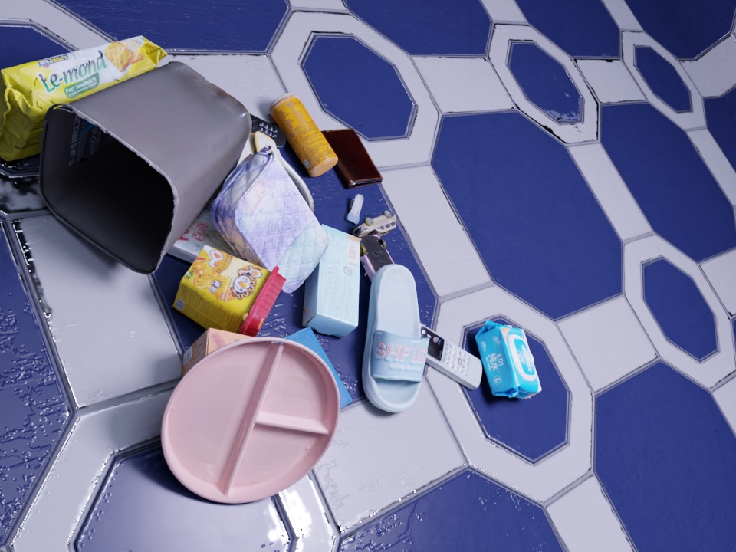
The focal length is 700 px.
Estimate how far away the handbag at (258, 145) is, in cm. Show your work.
Edges: (238, 160), (314, 208)
Real size ≈ 14.6 cm
Size in the image = √((314 - 238)² + (208 - 160)²) = 90 px
Depth = focal length · real size / size in the image = 700 · 14.6 / 90 = 113.6 cm
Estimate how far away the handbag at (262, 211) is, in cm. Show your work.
Edges: (233, 170), (305, 280)
Real size ≈ 19.4 cm
Size in the image = √((305 - 233)² + (280 - 170)²) = 131 px
Depth = focal length · real size / size in the image = 700 · 19.4 / 131 = 103.7 cm
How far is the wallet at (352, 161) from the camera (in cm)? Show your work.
Edges: (334, 129), (365, 184)
Real size ≈ 11.7 cm
Size in the image = √((365 - 334)² + (184 - 129)²) = 63 px
Depth = focal length · real size / size in the image = 700 · 11.7 / 63 = 130.0 cm
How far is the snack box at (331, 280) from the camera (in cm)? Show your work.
Edges: (333, 228), (329, 335)
Real size ≈ 17.3 cm
Size in the image = √((333 - 329)² + (335 - 228)²) = 107 px
Depth = focal length · real size / size in the image = 700 · 17.3 / 107 = 113.2 cm
